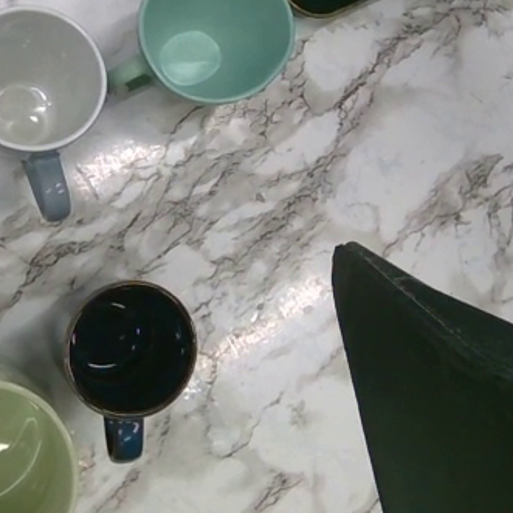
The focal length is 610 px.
If a finger tracing straight across the picture must touch the teal cup at 217,25 before the white mug at 28,64, does it start from the right or left?
=> right
If a gradient fades the image to black at its bottom edge, which of the dark blue mug at 127,357 or the white mug at 28,64 would be dimmed more?
=> the dark blue mug
Which sits closer to the frame's right border: the dark blue mug at 127,357 or the teal cup at 217,25?
=> the teal cup
If the arms must not cross, with one working from the image's left and the other from its right, which object goes to the left arm, the white mug at 28,64 or the dark blue mug at 127,357?
=> the white mug
